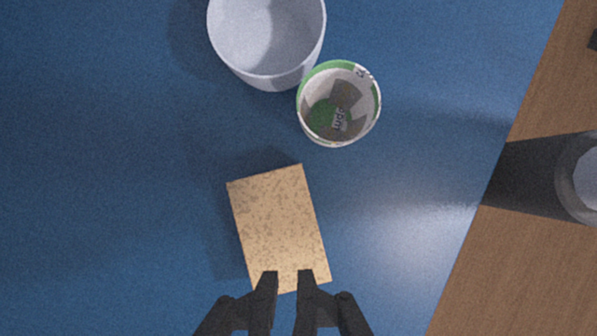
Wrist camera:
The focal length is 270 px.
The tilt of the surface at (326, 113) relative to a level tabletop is 0°.
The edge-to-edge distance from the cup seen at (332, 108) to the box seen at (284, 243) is 0.02 m.
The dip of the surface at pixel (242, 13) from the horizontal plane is 79°.
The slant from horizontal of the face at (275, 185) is 0°.
